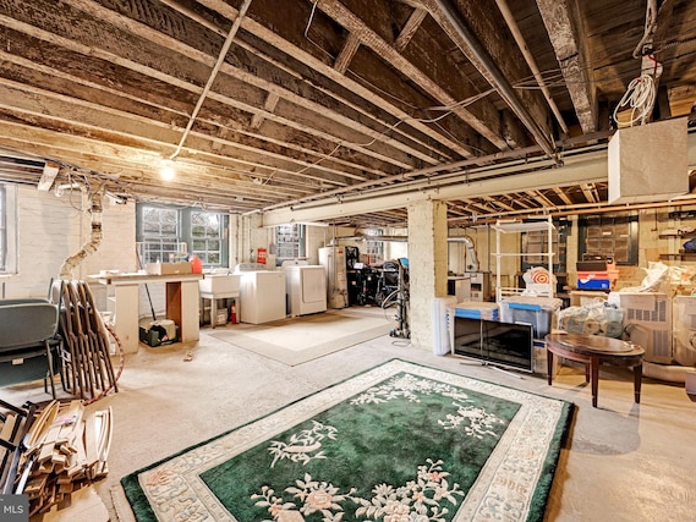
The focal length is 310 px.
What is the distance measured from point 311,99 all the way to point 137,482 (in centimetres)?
268

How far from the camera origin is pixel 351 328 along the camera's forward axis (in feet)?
19.1

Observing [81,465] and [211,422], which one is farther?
[211,422]

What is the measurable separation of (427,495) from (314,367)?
7.06 ft

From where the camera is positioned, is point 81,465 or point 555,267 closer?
point 81,465

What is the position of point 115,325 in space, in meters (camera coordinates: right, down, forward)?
(-3.27, 0.91, 4.16)

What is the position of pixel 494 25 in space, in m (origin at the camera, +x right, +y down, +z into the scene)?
(0.82, -1.32, 1.76)

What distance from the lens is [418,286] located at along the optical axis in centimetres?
459

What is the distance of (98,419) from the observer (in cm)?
235

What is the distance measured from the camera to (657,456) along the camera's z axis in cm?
209

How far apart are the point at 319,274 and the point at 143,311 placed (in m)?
3.66

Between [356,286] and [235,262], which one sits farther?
[356,286]

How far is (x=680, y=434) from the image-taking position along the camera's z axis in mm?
2341

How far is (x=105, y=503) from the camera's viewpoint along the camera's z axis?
161 centimetres

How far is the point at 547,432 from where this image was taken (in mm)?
2316

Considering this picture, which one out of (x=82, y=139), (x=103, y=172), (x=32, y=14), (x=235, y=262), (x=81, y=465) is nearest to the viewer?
(x=32, y=14)

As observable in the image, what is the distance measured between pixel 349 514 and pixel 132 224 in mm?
5865

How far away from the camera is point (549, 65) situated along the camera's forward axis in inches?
84.8

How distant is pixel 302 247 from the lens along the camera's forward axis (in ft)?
27.8

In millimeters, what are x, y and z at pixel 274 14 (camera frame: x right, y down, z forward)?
(-365, -1216, 1497)

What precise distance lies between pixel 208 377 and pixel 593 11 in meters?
4.24

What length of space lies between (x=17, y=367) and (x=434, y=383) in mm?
4059

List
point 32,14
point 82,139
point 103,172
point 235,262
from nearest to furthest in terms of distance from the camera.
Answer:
1. point 32,14
2. point 82,139
3. point 103,172
4. point 235,262
